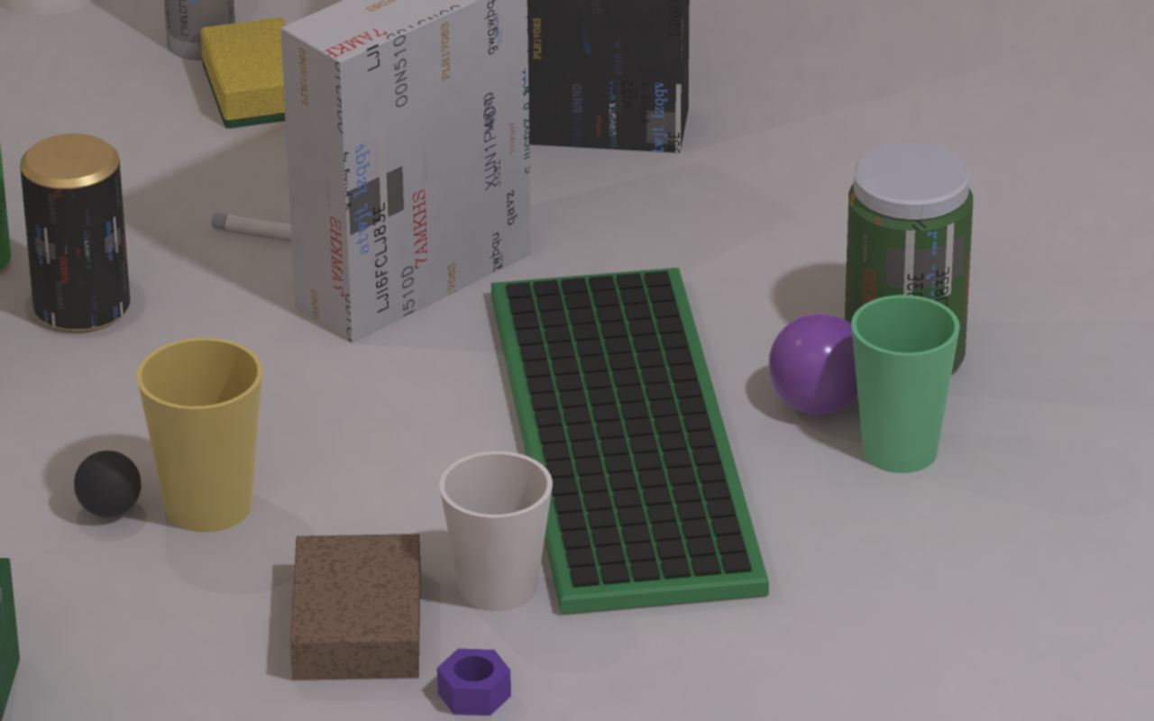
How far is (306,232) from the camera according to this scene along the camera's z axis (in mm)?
2968

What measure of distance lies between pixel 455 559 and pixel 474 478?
5.2 cm

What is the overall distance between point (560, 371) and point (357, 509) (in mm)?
183

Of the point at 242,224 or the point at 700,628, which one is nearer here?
the point at 700,628

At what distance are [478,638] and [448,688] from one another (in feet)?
0.237

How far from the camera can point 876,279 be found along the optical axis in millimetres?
2886

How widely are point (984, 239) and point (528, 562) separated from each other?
522mm

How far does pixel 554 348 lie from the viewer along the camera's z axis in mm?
2942

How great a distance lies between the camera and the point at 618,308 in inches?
117.36

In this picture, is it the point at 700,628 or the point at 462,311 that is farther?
the point at 462,311

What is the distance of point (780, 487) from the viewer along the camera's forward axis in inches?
111.82

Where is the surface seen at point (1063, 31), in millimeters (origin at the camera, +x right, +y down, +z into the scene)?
(364, -247, 3315)

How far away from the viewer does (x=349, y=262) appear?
115.84 inches

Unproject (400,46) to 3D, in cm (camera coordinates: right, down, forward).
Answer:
(-11.5, -20.5, 288.8)

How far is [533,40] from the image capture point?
3.137 meters

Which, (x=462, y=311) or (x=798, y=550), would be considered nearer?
(x=798, y=550)

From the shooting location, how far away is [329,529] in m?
2.806
